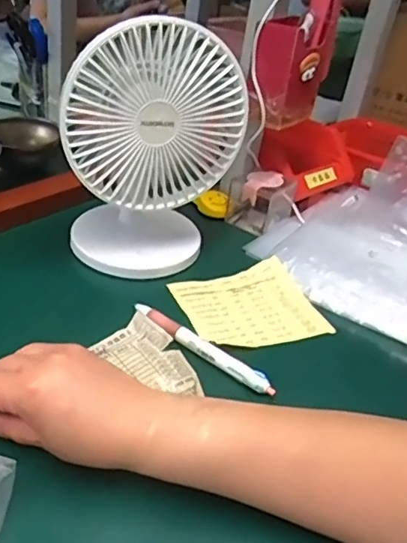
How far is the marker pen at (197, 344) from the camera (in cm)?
47.2
